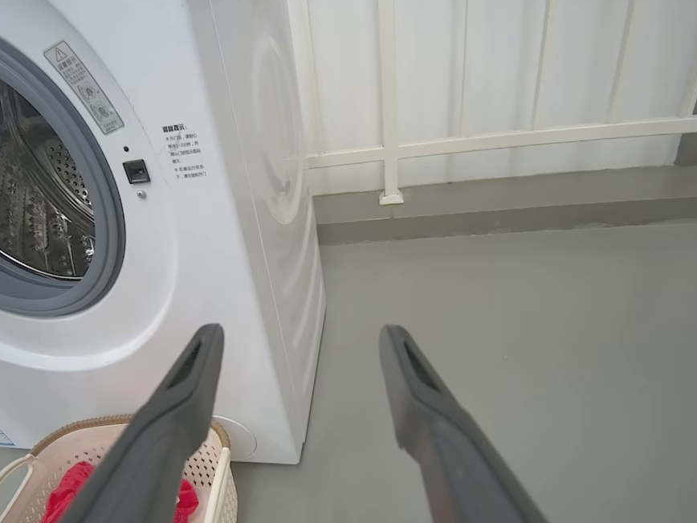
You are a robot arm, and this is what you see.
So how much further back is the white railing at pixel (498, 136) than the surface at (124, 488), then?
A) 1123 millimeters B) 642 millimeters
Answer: A
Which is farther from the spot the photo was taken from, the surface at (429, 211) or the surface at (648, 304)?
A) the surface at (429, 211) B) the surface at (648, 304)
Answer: A
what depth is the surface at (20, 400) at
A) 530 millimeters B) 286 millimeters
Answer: A
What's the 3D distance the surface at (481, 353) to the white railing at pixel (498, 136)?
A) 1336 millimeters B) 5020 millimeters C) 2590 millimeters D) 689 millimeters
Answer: D
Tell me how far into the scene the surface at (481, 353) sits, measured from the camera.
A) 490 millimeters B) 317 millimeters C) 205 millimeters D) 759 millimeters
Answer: D
